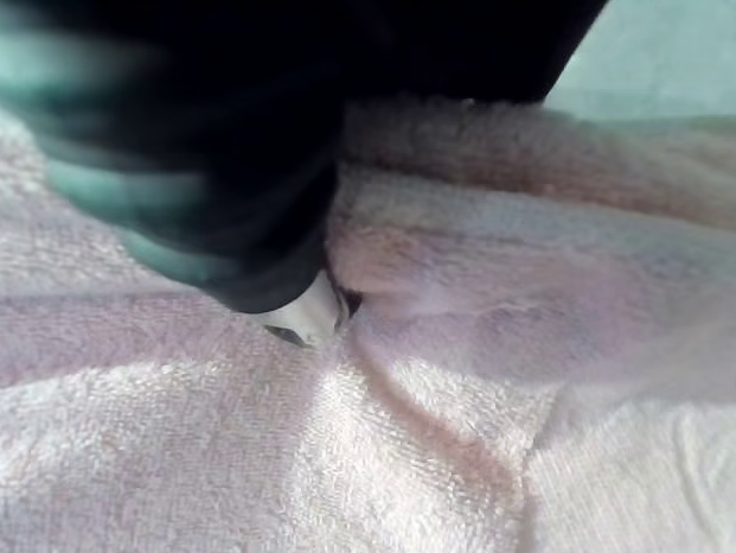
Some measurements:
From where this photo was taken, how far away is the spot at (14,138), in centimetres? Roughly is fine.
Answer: From the lens, the spot at (14,138) is about 8 centimetres away.
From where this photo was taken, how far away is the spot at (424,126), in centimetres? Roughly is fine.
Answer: From the lens, the spot at (424,126) is about 9 centimetres away.
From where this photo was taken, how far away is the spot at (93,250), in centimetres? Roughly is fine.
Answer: From the lens, the spot at (93,250) is about 10 centimetres away.
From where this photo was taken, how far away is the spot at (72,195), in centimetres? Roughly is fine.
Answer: From the lens, the spot at (72,195) is about 5 centimetres away.
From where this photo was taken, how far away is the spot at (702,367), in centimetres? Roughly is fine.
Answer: From the lens, the spot at (702,367) is about 13 centimetres away.
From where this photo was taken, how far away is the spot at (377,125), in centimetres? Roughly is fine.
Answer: From the lens, the spot at (377,125) is about 8 centimetres away.
